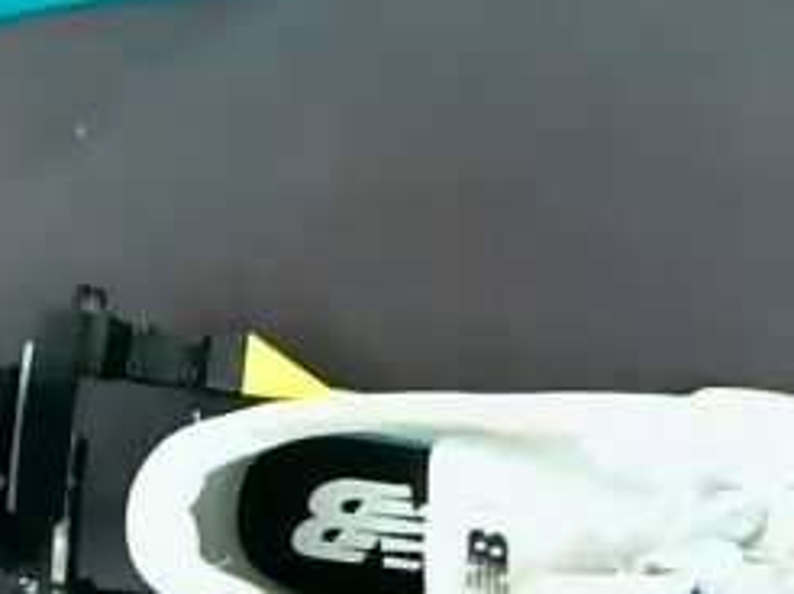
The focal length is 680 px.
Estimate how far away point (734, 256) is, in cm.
27.8
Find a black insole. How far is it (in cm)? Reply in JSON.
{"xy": [327, 505], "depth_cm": 22.5}
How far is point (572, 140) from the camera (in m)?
0.287
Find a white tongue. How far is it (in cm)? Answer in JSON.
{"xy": [521, 508], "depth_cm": 17.7}
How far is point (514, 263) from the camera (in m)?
0.279
